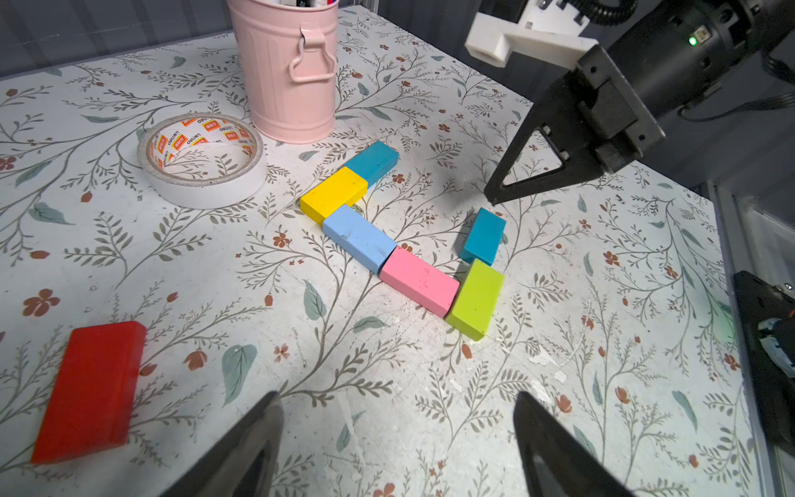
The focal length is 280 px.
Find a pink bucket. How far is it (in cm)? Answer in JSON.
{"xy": [285, 37], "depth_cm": 22.5}
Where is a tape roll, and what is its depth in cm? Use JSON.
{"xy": [200, 152], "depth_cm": 26.5}
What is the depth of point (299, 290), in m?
0.213
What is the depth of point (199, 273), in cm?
20.3
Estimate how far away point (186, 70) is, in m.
0.328
